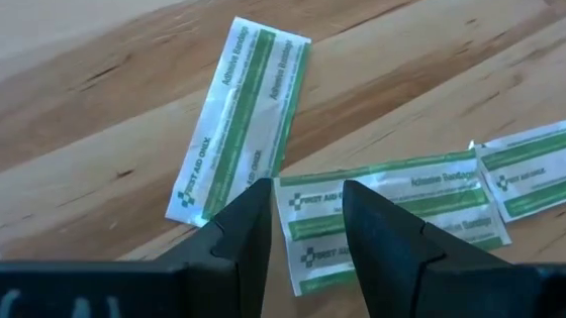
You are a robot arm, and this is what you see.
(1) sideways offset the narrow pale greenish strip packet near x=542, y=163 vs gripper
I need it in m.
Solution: right: 0.107 meters
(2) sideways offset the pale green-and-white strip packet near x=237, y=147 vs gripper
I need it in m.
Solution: left: 0.028 meters
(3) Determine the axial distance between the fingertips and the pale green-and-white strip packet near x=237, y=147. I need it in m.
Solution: 0.022 meters
